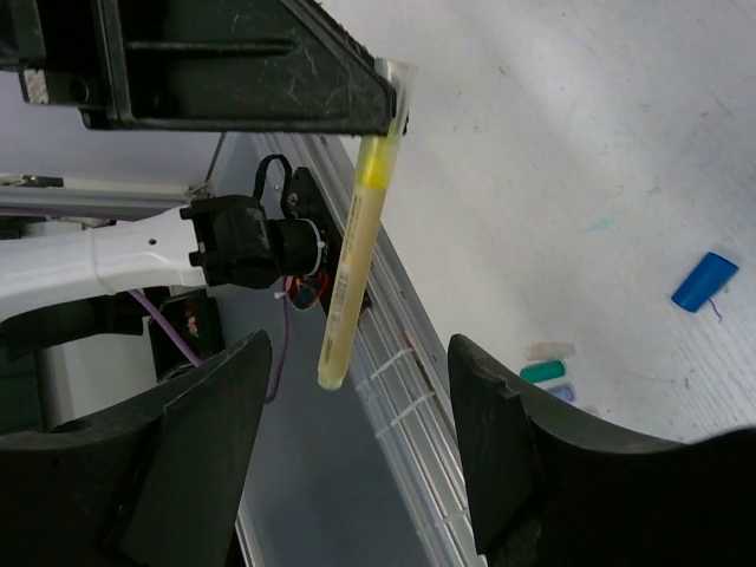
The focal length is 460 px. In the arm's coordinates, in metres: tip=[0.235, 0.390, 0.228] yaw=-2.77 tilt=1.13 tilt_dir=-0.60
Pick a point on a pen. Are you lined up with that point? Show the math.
Pen: pixel (352, 242)
Spot straight below the gripper: (629, 309)
Offset right in the picture ≈ -0.005 m
Offset up in the picture ≈ 0.032 m
Picture right, in the arm's axes = (cos(yaw), sin(yaw)) = (cos(-2.77), sin(-2.77)) = (-0.932, -0.363)
Picture up, in the arm's axes = (-sin(yaw), cos(yaw)) = (0.363, -0.932)
Move = offset right × picture right + offset up × picture up = -0.005 × (-0.932, -0.363) + 0.032 × (0.363, -0.932) = (0.016, -0.028) m
Target = tip + move = (0.235, 0.390) + (0.016, -0.028) = (0.251, 0.362) m
Distance to move = √(0.016² + (-0.028)²) = 0.032 m
Lined up (within 0.02 m)? 0.032 ≥ 0.02, so no
